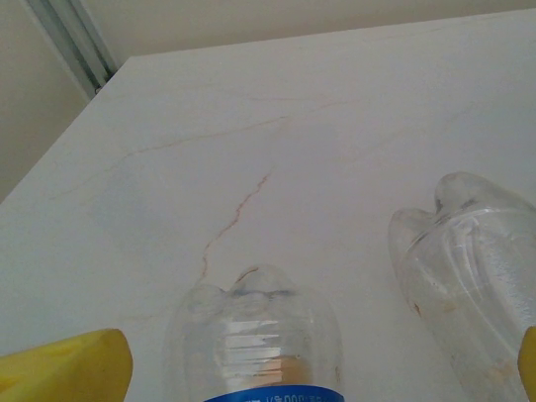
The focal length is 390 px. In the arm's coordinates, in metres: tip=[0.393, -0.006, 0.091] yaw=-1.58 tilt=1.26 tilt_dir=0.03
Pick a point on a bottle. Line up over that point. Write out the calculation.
Bottle: at (284, 387)
Where the gripper would land: (337, 396)
Gap right in the image ≈ -0.014 m
Gap up in the image ≈ 0.000 m
Image right, in the arm's axes = (cos(yaw), sin(yaw)) = (cos(-1.58), sin(-1.58)) = (-0.009, -1.000)
Image up, in the arm's axes = (-sin(yaw), cos(yaw)) = (1.000, -0.009)
Move = gap right * image right + gap up * image up = -0.014 * (-0.009, -1.000) + 0.000 * (1.000, -0.009) = (0.000, 0.014) m
New position = tip + move = (0.393, -0.006) + (0.000, 0.014) = (0.393, 0.008) m
Distance to move = sqrt(0.000^2 + 0.014^2) = 0.014 m
Lined up before moving (within 0.02 m)? 0.014 < 0.02, so yes
